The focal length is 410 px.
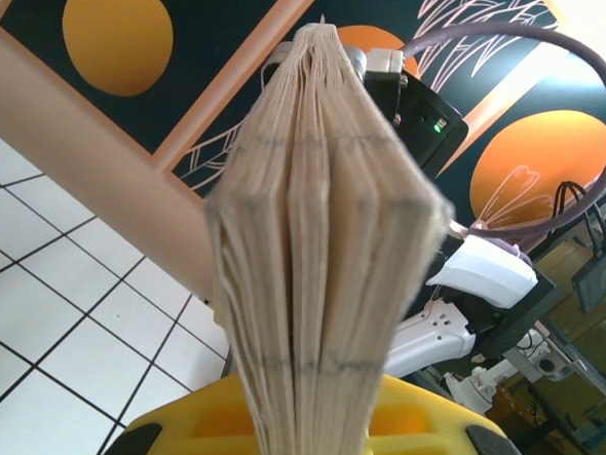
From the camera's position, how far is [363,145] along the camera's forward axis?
0.062 meters

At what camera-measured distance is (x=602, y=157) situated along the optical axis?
70.4 cm

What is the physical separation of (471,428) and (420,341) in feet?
1.352

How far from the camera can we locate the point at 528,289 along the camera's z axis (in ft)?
1.434

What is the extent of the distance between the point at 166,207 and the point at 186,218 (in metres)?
0.039

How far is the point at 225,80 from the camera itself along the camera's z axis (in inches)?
26.56

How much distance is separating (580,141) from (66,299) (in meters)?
0.827

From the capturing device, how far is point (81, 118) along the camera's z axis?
2.263ft

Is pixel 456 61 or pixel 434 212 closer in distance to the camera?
pixel 434 212

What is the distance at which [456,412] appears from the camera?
0.221ft

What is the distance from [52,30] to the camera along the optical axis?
2.141 ft

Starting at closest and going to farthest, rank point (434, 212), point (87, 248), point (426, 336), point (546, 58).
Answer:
point (434, 212) < point (426, 336) < point (87, 248) < point (546, 58)

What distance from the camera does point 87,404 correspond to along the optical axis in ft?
1.345

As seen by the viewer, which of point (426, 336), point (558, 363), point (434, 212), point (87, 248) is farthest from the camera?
point (87, 248)

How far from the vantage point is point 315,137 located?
66 mm

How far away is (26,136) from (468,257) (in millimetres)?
705

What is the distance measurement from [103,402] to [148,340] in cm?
12.0

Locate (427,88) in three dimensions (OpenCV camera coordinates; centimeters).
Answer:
(7.7, -8.5, 25.1)

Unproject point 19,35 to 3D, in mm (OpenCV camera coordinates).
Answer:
(-462, -312, 655)

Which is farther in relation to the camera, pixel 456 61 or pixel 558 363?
pixel 456 61

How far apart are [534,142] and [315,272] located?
770 mm

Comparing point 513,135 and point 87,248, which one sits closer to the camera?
point 87,248

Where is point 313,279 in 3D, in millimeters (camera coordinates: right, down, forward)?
(1, 7, 56)
